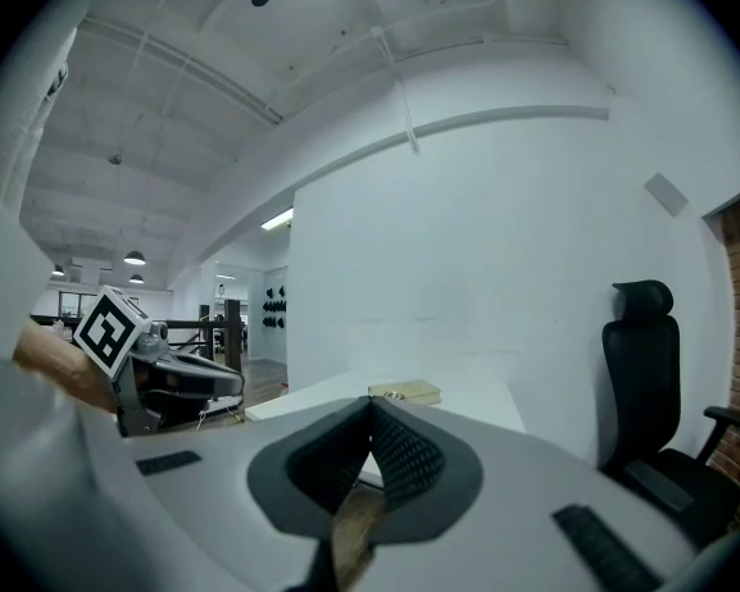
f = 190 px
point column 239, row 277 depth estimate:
417.6 centimetres.
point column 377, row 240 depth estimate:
104.3 centimetres.
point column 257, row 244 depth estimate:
431.4 centimetres.
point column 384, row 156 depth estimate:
108.5 centimetres.
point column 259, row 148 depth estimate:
197.4 centimetres.
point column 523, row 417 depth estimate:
60.8 centimetres.
